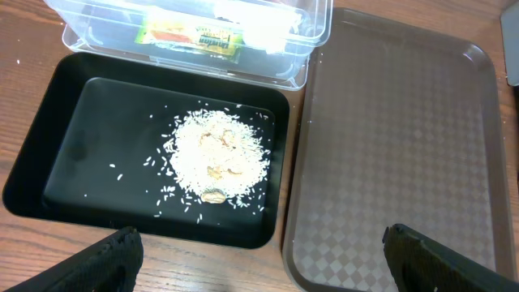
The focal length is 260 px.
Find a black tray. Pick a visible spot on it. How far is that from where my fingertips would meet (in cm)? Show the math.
Where the fingertips would meet: at (258, 239), depth ≈ 9.5 cm
Black tray: at (94, 130), depth ≈ 31.7 cm
Forward = object depth − fingertip depth = 31.7 − 9.5 = 22.2 cm
Right of the fingertips ≈ -20.2 cm
Down from the fingertips ≈ -5.3 cm
Total distance = √(forward² + right² + down²) = √(22.2² + (-20.2)² + (-5.3)²) = 30.5 cm
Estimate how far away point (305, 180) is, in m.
0.336
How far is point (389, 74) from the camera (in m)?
0.401
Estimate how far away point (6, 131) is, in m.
0.307
